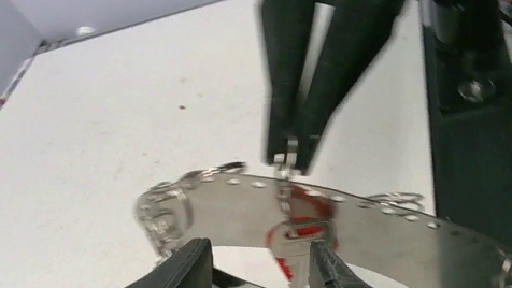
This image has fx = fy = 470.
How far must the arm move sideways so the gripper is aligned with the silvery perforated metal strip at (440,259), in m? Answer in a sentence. To line the gripper up with the silvery perforated metal strip at (440,259), it needs to move 0.069 metres right.
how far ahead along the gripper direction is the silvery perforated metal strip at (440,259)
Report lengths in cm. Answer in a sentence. The forward distance from the fingertips along the tool axis to the silvery perforated metal strip at (440,259) is 1.4 centimetres.
